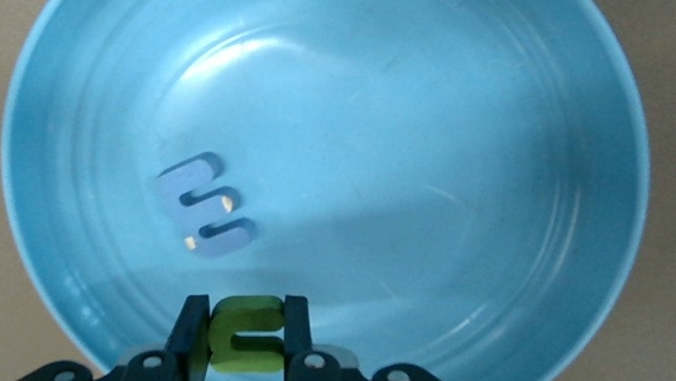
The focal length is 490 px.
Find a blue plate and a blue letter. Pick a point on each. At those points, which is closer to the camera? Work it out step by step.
Blue plate: pixel (499, 39), depth: about 14.6 cm
Blue letter: pixel (202, 208), depth: about 17.3 cm
Compare the depths: 14.6 < 17.3
Closer: blue plate
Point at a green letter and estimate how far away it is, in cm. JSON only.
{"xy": [247, 357], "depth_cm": 14.5}
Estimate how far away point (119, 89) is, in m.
0.168
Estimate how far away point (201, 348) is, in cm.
14.4
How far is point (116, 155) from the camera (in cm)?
17.7
